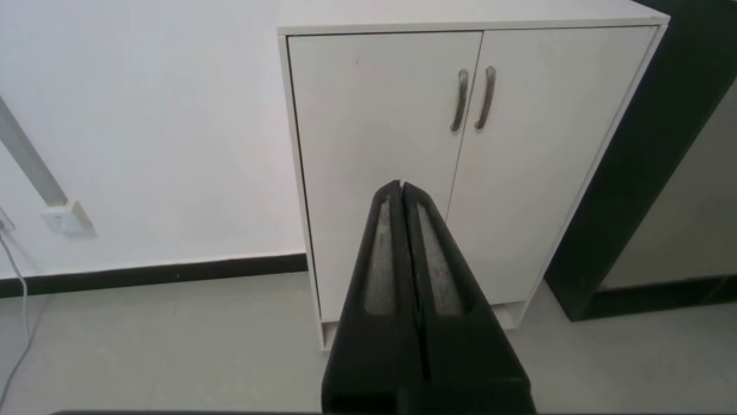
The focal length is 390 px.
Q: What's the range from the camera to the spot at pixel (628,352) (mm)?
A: 1113 mm.
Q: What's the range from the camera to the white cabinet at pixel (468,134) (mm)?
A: 661 mm.
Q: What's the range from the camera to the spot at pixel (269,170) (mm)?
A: 1014 mm.
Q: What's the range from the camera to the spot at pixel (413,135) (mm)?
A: 644 mm.
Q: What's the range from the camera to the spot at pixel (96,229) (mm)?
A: 1068 mm.
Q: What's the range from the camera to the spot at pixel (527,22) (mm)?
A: 549 mm.
